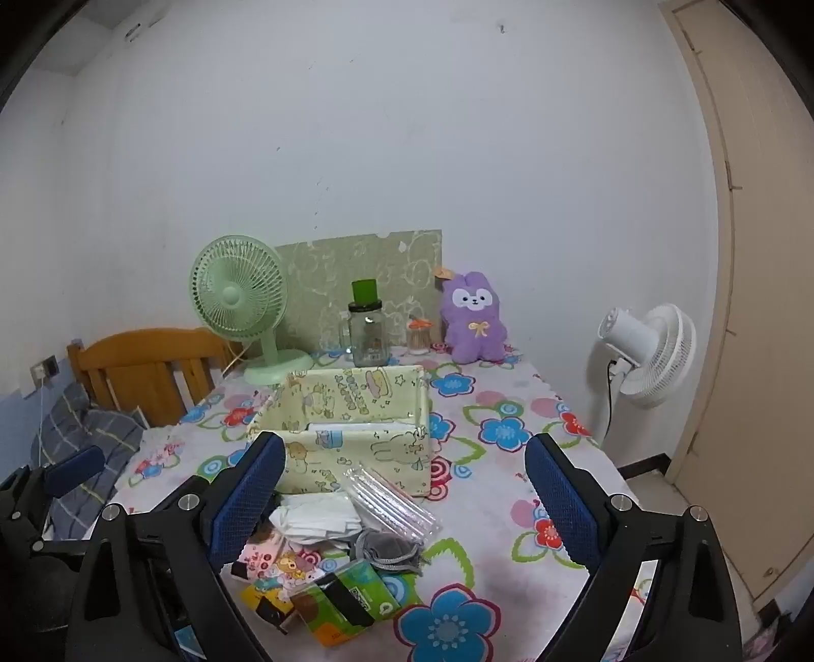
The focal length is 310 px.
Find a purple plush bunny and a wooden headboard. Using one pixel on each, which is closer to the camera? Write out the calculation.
Purple plush bunny: at (470, 304), depth ≈ 66.3 cm
Wooden headboard: at (140, 364), depth ≈ 76.5 cm
Compare the depths: 66.3 < 76.5
Closer to the camera: purple plush bunny
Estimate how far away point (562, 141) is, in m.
0.62
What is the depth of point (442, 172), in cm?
65.7
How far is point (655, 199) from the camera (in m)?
0.66
